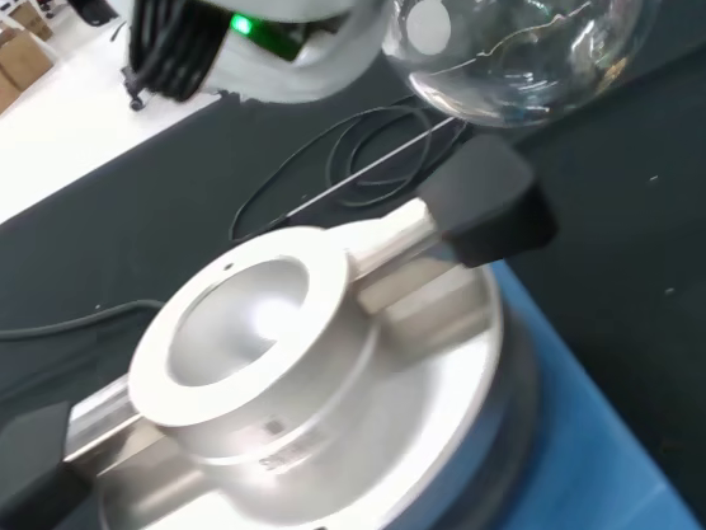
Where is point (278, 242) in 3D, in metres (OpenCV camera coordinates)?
(-0.024, -0.007, 0.253)

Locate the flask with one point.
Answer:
(522, 34)

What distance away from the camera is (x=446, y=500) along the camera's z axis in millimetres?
195

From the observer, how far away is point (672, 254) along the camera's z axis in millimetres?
345

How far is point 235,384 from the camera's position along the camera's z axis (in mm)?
208

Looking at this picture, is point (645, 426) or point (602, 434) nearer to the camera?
point (602, 434)

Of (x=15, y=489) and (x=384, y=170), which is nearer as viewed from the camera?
(x=15, y=489)

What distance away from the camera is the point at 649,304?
1.088 ft

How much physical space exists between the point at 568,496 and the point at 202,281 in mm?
134

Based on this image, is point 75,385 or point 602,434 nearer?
point 602,434

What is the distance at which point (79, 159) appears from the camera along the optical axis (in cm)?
373.8

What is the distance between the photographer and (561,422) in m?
0.22

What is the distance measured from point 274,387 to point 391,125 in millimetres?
389

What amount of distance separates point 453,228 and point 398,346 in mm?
39

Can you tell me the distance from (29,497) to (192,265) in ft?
1.11

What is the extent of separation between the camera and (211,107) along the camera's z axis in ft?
2.56

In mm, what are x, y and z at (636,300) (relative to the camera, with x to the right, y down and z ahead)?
(122, 15, 336)

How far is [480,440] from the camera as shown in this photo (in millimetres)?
202
